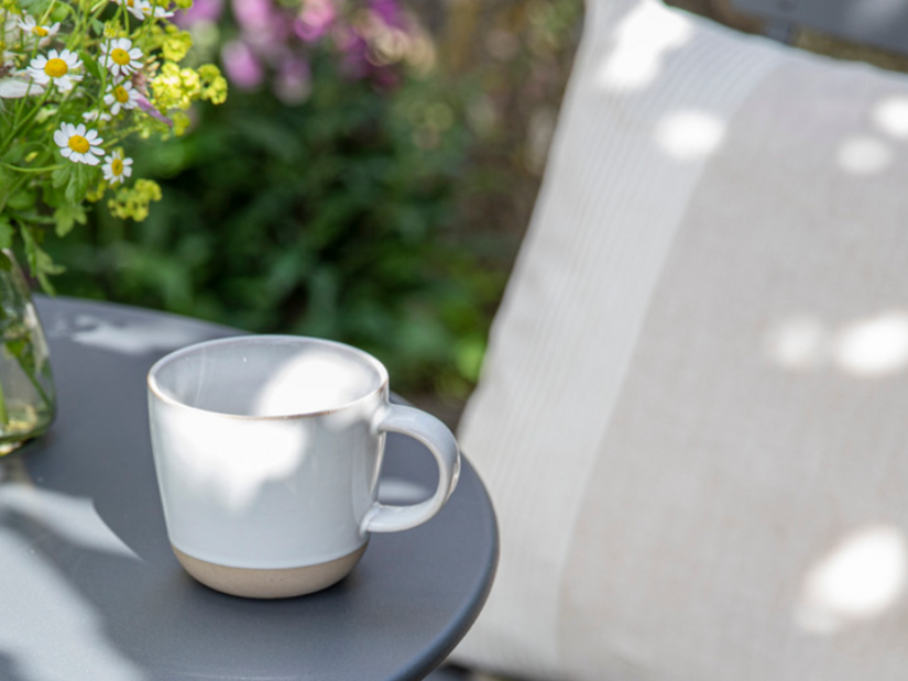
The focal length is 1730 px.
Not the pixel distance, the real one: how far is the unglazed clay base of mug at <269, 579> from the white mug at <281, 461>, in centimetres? About 5.2cm.
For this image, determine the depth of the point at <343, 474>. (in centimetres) About 65.5cm.
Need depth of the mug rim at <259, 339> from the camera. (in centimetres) About 71.2cm.
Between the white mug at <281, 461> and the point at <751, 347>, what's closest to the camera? The white mug at <281, 461>.
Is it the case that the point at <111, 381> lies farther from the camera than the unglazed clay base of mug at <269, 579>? Yep.
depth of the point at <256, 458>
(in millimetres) About 639mm.
